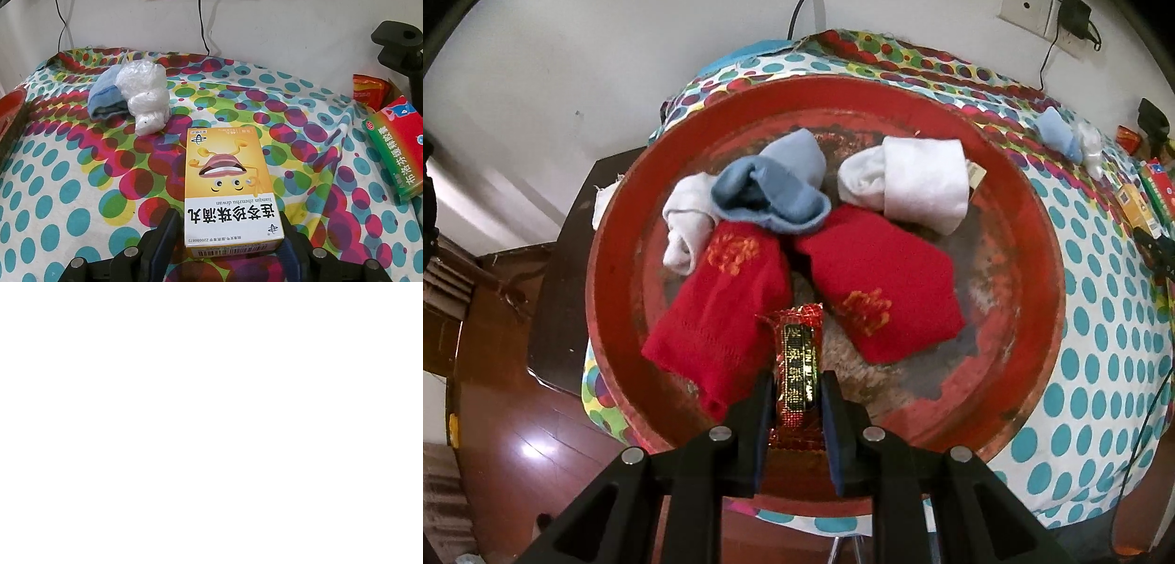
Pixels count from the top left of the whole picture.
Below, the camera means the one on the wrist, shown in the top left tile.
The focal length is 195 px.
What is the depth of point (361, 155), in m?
0.181
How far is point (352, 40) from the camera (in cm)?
20.0
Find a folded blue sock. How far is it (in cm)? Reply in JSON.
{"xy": [103, 99], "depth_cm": 16.1}
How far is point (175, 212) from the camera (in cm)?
10.8
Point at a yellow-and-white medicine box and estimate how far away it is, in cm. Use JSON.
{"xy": [227, 184], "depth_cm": 11.0}
